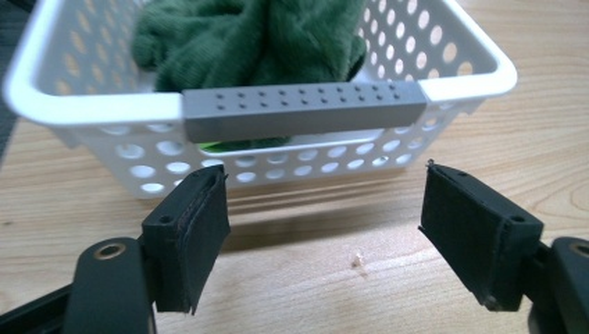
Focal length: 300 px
Q1. Give a pixel on the grey handle, and its distance along the optical axis in millimeters.
A1. (306, 109), 94 mm

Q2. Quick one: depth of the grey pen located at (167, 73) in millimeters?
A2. no grey pen in view

Q3. Give a pixel on the cloth, and its distance along the optical axis in millimeters.
A3. (257, 38), 139 mm

